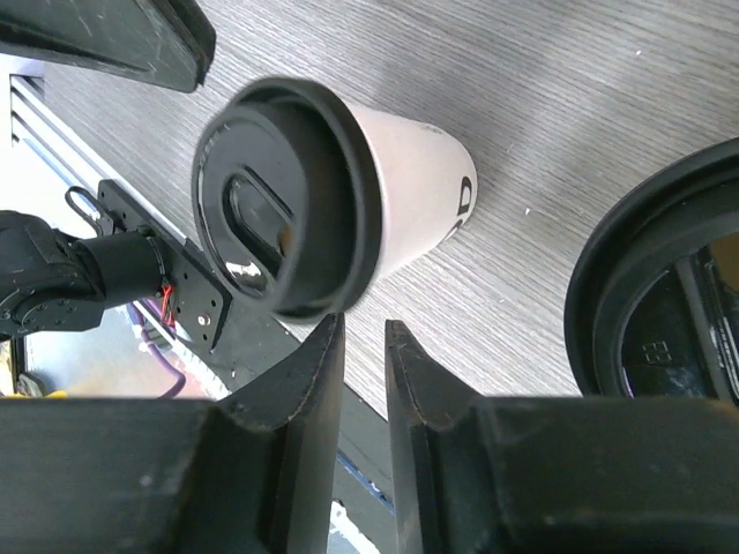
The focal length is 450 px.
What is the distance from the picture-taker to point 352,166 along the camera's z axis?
136mm

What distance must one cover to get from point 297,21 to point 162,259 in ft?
0.78

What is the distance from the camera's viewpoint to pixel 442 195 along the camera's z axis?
0.616ft

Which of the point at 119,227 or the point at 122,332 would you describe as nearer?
the point at 119,227

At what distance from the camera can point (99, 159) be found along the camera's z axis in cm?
45.1

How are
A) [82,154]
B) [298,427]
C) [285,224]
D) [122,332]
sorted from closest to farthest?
[298,427]
[285,224]
[82,154]
[122,332]

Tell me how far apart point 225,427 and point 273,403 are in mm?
37

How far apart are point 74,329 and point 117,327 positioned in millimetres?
179

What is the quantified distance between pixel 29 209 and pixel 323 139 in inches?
24.24

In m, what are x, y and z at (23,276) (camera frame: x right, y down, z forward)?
(-0.236, 0.000, 0.303)

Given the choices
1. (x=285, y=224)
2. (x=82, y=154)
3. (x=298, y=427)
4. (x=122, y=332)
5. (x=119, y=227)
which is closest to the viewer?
(x=298, y=427)

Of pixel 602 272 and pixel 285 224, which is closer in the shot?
pixel 602 272

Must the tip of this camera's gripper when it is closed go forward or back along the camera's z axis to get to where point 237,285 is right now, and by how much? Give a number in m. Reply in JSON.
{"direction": "forward", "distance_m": 0.022}

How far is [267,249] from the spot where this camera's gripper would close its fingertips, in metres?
0.04

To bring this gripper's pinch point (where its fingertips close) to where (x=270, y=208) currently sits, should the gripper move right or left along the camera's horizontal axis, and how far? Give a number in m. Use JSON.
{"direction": "left", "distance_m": 0.030}

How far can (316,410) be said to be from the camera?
8.3 cm

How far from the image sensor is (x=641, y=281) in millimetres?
92

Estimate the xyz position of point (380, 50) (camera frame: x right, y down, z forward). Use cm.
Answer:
(0.5, -12.5, 24.8)

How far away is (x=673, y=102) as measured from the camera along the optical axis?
7.09 inches

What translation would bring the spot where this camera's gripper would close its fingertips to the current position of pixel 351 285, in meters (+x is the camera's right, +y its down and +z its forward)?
(-0.004, -0.015, -0.003)

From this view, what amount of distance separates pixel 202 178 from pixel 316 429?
11.4cm

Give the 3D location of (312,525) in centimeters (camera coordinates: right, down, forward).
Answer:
(-1.1, 4.6, 8.2)

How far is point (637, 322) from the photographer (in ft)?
0.31

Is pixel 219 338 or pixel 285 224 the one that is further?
pixel 219 338

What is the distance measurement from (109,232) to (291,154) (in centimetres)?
39.4

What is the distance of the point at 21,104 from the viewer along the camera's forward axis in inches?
20.50

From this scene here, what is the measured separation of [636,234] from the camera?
0.10 meters
